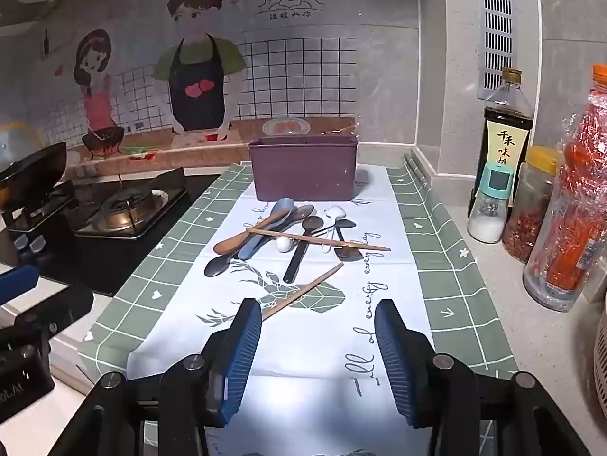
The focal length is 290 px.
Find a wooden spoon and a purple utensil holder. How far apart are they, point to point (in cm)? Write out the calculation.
Wooden spoon: at (228, 245), depth: about 40.2 cm
Purple utensil holder: at (304, 168), depth: about 49.4 cm
Difference in the image plane: about 16.5 cm
Depth difference = 49.4 - 40.2 = 9.2 cm
Straight-line distance = sqrt(difference in the image plane^2 + depth difference^2) = sqrt(16.5^2 + 9.2^2) = 18.9 cm
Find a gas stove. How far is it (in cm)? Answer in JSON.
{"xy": [88, 234], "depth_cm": 43.8}
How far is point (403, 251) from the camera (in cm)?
39.2
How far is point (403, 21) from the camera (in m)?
0.51
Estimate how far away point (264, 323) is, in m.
0.29
